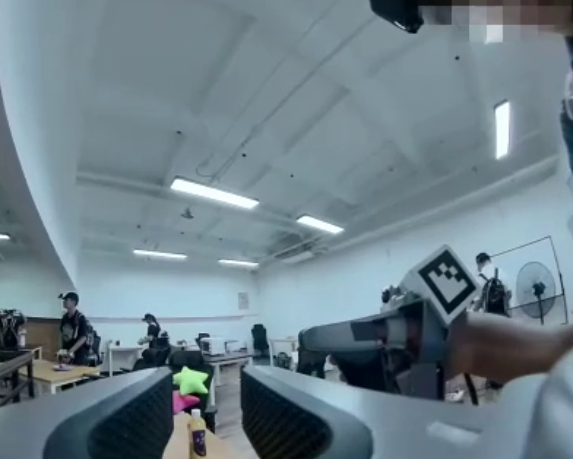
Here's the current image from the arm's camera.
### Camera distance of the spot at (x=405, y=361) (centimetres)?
20.7 centimetres

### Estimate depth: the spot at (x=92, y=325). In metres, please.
3.740 metres

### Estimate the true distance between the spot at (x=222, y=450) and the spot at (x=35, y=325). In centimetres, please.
611.5 centimetres

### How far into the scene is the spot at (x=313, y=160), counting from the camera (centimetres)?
405.4 centimetres

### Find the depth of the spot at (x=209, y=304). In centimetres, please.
636.8 centimetres

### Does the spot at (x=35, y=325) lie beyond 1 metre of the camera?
yes

